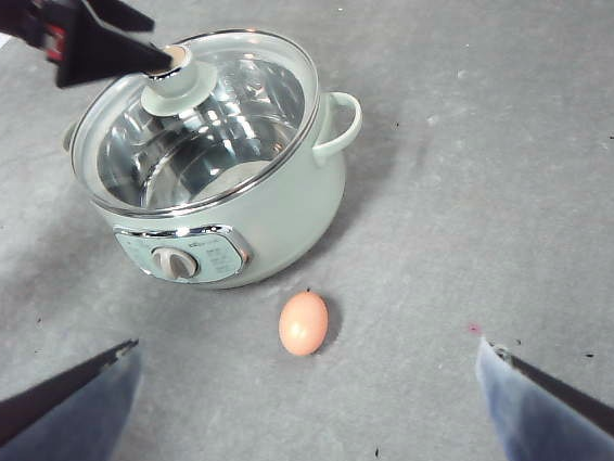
1. Suppose a tracker confused the two and placed the egg near 304,320 at the lid near 174,141's location. In the image, is its error toward the left or right?
left
2. If x runs from the photo's left edge rightward, is the lid near 174,141's x minus the egg near 304,320's x positive?
no
